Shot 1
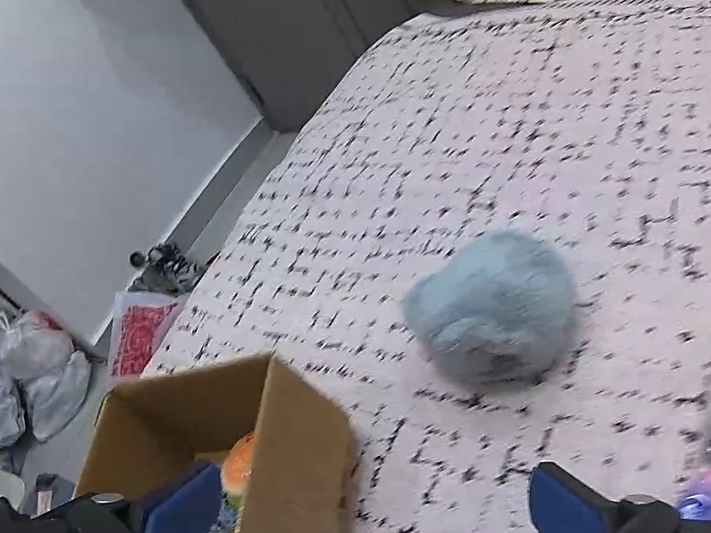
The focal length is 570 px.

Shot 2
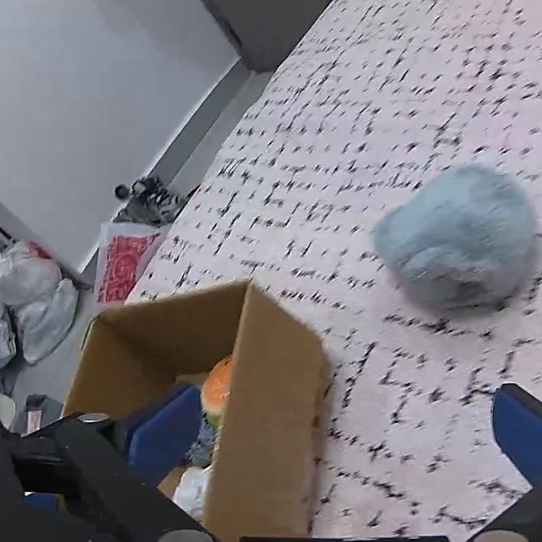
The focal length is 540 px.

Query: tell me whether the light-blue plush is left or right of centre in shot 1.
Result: Right.
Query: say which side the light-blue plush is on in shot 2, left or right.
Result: Right.
